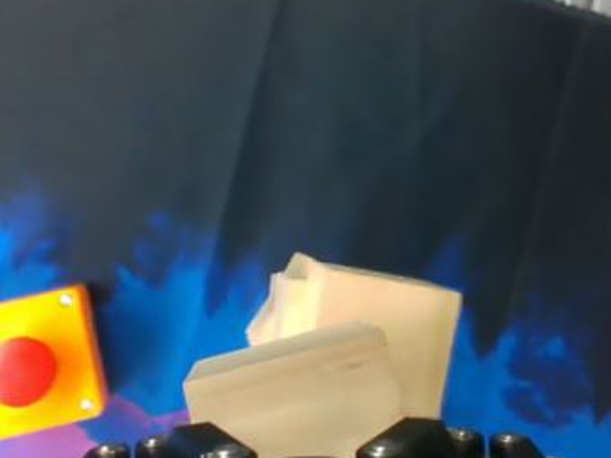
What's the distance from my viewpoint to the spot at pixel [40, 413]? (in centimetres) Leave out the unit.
48.9
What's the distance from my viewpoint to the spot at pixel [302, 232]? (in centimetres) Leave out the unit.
56.7
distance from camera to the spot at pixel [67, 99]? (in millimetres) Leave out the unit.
550
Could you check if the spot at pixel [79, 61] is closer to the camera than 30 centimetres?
no
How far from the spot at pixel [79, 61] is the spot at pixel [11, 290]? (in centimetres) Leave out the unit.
15.9
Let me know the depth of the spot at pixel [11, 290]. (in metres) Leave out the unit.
0.546
